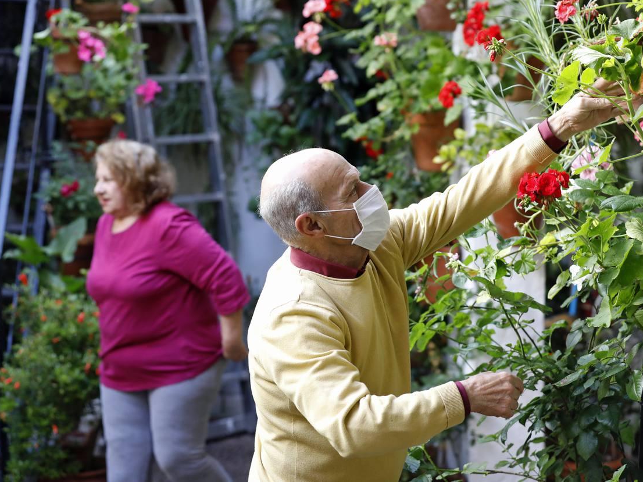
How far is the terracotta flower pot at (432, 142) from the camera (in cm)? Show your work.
Opposite edges: (434, 110), (434, 171)
Actual size ≈ 24.0 cm
Size in pixels = 171 - 110 = 61 px
Focal length ≈ 850 px
Depth = focal length · actual size / size in pixels = 850 · 24.0 / 61 = 334.4 cm
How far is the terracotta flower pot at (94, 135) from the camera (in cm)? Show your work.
Opposite edges: (66, 124), (115, 124)
Actual size ≈ 26.1 cm
Size in pixels = 115 - 66 = 49 px
Depth = focal length · actual size / size in pixels = 850 · 26.1 / 49 = 452.8 cm
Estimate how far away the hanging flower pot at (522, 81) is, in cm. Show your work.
Opposite edges: (535, 56), (513, 101)
Actual size ≈ 16.4 cm
Size in pixels = √((535 - 513)² + (101 - 56)²) = 50 px
Depth = focal length · actual size / size in pixels = 850 · 16.4 / 50 = 278.8 cm
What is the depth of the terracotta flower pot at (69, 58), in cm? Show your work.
Opposite edges: (52, 61), (82, 61)
Actual size ≈ 15.5 cm
Size in pixels = 82 - 52 = 30 px
Depth = focal length · actual size / size in pixels = 850 · 15.5 / 30 = 439.2 cm
